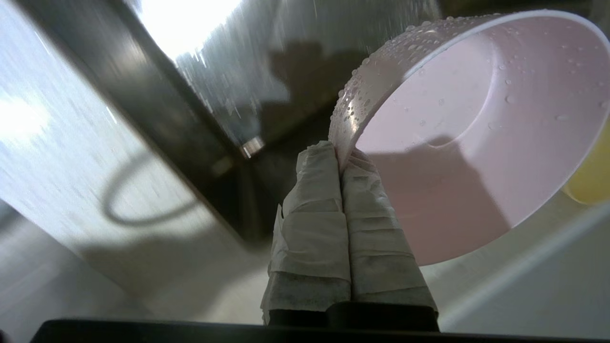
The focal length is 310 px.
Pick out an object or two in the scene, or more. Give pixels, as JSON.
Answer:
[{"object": "wet pink bowl", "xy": [457, 157]}]

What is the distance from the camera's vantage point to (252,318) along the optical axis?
0.319 metres
